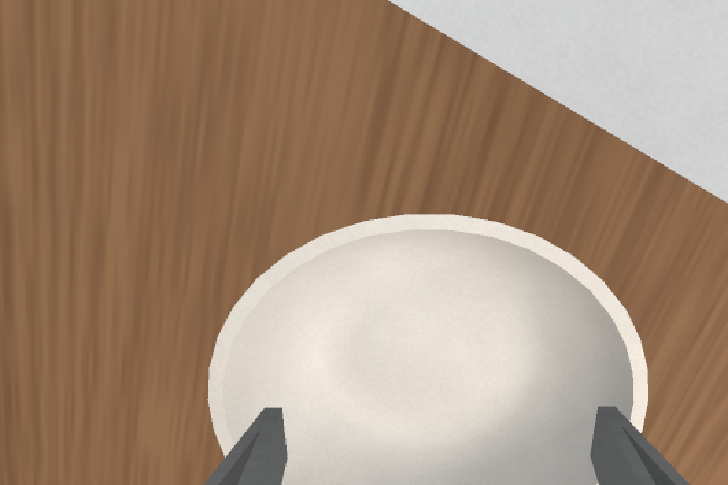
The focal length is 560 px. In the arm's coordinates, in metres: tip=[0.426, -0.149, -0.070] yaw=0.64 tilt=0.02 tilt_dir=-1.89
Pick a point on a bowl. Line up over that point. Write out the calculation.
Bowl: pixel (429, 382)
Where the gripper would land: (437, 345)
Gap right in the image ≈ -0.001 m
Gap up in the image ≈ -0.012 m
Image right, in the arm's axes = (cos(yaw), sin(yaw)) = (cos(0.64), sin(0.64)) = (0.802, 0.597)
Image up, in the arm's axes = (-sin(yaw), cos(yaw)) = (-0.597, 0.802)
Move = gap right × image right + gap up × image up = -0.001 × (0.802, 0.597) + (-0.012) × (-0.597, 0.802) = (0.006, -0.010) m
Goal = tip + move = (0.426, -0.149) + (0.006, -0.010) = (0.432, -0.159) m
Distance to move = √(0.006² + (-0.010)²) = 0.012 m
Lined up to begin with (within 0.02 m)? 0.012 < 0.02, so yes
